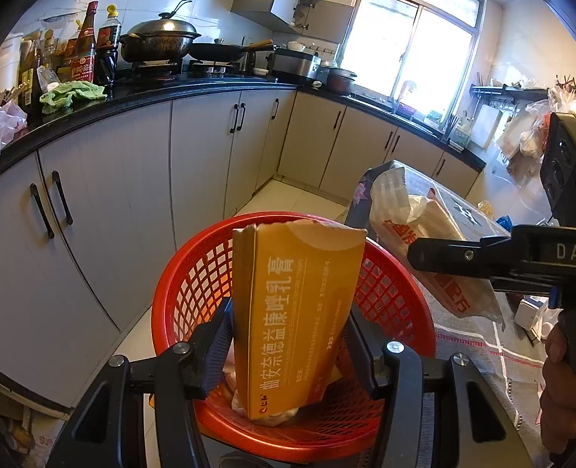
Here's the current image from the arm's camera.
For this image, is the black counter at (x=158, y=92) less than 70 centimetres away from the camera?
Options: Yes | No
Yes
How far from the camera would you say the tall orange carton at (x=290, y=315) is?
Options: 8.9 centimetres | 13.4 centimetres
8.9 centimetres
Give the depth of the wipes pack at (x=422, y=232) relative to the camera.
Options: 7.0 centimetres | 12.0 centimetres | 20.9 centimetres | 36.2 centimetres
12.0 centimetres
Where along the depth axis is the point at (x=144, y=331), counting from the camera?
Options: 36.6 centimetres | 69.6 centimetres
69.6 centimetres
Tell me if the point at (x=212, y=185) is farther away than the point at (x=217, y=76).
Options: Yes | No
Yes
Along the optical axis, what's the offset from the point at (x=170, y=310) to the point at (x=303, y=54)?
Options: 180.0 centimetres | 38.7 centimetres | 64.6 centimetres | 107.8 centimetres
107.8 centimetres
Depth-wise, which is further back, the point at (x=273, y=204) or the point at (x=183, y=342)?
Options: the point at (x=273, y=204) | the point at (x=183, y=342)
the point at (x=273, y=204)
